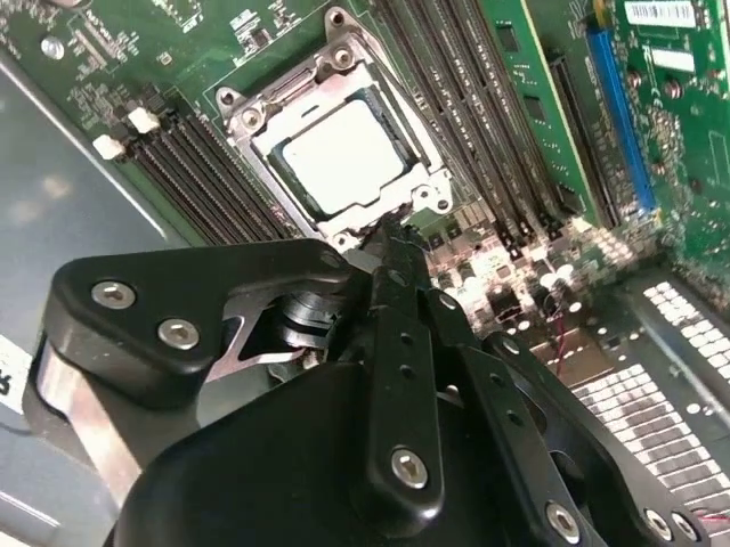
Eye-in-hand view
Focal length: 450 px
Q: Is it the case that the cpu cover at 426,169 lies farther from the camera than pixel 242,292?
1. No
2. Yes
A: 2
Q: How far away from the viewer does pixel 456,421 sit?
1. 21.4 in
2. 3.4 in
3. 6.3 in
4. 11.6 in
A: 2
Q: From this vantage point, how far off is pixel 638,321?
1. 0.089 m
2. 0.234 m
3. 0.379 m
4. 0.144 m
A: 2
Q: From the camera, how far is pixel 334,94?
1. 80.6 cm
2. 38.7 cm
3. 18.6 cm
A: 3
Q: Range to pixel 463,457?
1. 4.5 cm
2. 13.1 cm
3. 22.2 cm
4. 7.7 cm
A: 4
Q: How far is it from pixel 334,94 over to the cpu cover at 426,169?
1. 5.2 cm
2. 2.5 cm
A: 1
